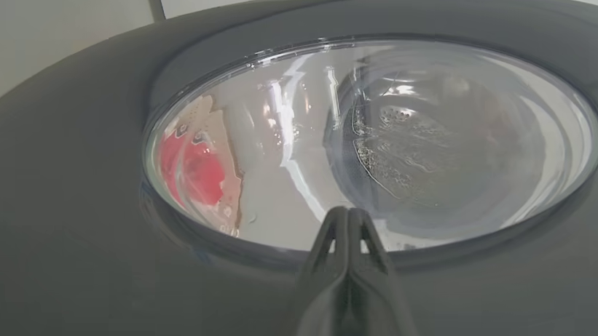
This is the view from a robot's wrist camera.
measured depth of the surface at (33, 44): 46.4 centimeters
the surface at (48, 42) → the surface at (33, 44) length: 1.8 centimeters
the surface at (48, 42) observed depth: 47.9 centimeters
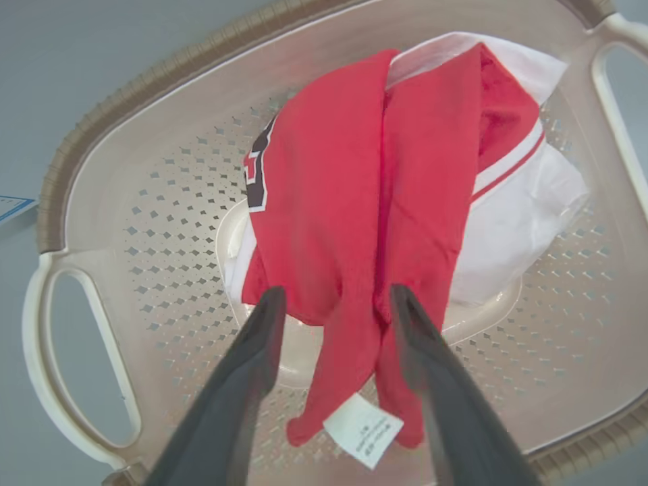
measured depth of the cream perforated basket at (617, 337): 15.0 centimeters
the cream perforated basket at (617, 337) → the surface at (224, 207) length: 24.7 centimeters
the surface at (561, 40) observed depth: 15.9 centimeters
